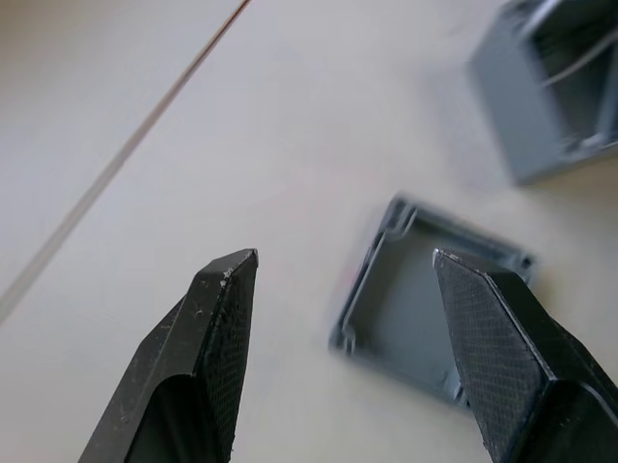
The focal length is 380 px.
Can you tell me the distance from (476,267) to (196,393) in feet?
0.198

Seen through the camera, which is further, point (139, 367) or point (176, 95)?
point (176, 95)

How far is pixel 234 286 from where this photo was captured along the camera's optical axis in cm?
7.6

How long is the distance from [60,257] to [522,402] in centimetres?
18.2

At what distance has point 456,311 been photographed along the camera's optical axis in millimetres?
89

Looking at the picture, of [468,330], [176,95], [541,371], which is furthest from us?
[176,95]

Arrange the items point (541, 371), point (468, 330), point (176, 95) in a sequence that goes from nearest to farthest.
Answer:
1. point (541, 371)
2. point (468, 330)
3. point (176, 95)

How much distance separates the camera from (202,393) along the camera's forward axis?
0.060 metres

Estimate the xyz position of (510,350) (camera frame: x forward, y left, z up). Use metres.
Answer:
(0.065, -0.034, -0.021)

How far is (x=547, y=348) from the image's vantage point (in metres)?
0.061

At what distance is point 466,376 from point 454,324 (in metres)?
0.013

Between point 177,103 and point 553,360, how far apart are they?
0.583 ft

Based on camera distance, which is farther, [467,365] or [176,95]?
[176,95]

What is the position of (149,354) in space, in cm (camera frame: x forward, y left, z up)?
(6.5, 2.7, -2.1)

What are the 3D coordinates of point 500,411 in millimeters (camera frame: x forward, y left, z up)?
(68, -34, -33)

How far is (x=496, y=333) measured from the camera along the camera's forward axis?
0.069 m

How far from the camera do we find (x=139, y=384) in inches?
2.34

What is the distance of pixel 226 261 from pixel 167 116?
123mm

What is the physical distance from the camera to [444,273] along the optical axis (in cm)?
9.8

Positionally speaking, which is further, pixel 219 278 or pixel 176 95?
pixel 176 95

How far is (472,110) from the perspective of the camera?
168 millimetres

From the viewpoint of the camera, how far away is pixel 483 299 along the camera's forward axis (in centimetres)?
7.6
